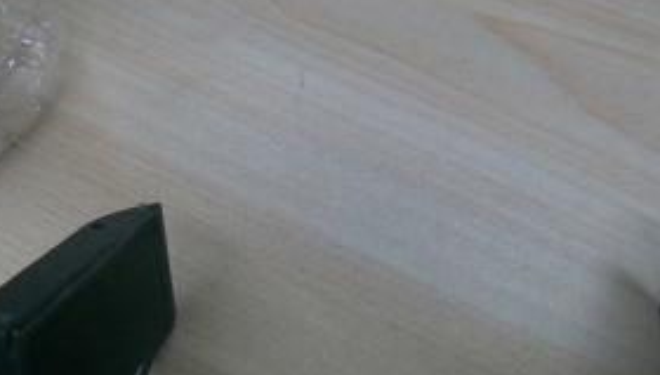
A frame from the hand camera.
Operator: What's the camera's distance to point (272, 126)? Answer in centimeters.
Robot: Maybe 11.7cm.
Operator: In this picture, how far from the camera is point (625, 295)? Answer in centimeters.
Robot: That's 9.4cm.
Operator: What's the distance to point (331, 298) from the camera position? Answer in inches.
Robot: About 3.9in from the camera.
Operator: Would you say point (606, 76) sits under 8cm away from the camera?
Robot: no
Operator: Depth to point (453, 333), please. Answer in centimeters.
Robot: Around 9.4cm.
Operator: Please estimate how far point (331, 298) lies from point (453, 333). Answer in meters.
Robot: Best guess: 0.024m.
